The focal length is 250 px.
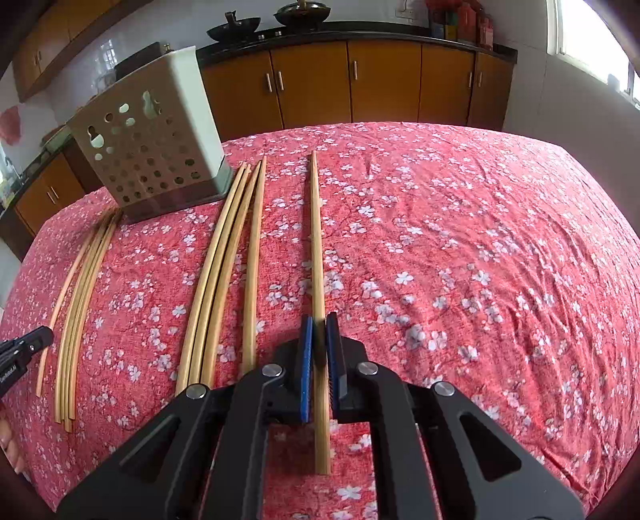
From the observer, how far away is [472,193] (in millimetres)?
193

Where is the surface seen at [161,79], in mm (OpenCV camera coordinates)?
(-113, -129, 113)

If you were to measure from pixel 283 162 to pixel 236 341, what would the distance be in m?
0.187

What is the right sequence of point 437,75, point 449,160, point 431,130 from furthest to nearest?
point 437,75 > point 431,130 > point 449,160

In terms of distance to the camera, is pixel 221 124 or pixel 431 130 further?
pixel 221 124

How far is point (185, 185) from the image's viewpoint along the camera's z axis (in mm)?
197

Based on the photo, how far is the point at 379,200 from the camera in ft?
0.630

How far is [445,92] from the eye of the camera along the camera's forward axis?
3.546 feet

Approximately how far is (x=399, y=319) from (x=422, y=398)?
0.062m

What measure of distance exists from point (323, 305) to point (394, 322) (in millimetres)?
40

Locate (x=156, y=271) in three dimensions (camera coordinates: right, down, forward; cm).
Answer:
(-13.0, 1.0, 16.7)

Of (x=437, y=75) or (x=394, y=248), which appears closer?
(x=394, y=248)

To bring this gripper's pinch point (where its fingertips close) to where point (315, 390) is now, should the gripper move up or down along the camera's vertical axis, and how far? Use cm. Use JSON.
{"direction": "down", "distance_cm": 2.6}

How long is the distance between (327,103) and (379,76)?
32.6 centimetres

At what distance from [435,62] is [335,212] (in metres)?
1.439

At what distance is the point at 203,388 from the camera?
0.066 m

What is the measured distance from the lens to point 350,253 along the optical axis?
6.31 inches

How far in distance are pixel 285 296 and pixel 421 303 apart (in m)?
0.080

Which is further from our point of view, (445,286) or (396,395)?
(445,286)

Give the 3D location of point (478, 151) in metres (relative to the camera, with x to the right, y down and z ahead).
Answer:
(0.201, -0.137, 0.244)

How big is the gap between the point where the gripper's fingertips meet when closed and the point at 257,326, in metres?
0.036

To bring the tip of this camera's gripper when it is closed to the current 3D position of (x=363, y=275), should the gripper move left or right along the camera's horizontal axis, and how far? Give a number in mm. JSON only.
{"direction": "right", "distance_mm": 26}

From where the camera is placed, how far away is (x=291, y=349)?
9.5cm

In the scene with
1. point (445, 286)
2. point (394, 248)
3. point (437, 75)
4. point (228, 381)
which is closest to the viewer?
point (228, 381)

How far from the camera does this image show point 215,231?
0.178 metres

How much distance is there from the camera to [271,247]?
171mm

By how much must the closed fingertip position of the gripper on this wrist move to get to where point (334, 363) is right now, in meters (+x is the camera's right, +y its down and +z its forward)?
(0.004, 0.001, -0.046)
